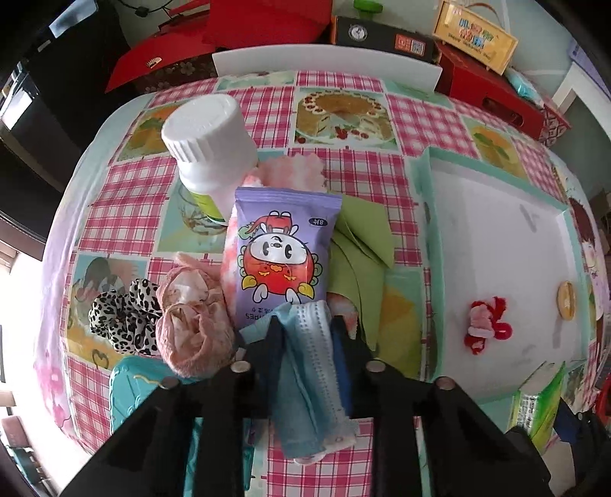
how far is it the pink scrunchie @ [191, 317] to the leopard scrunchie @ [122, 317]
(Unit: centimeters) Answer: 9.3 centimeters.
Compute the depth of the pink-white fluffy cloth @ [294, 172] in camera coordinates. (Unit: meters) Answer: 0.153 meters.
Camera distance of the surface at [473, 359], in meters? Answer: 0.151 meters.
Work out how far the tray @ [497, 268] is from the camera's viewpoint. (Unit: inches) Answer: 6.8 inches.
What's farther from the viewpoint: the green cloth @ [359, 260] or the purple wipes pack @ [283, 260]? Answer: The green cloth.
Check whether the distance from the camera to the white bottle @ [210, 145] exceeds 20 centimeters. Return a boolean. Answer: False
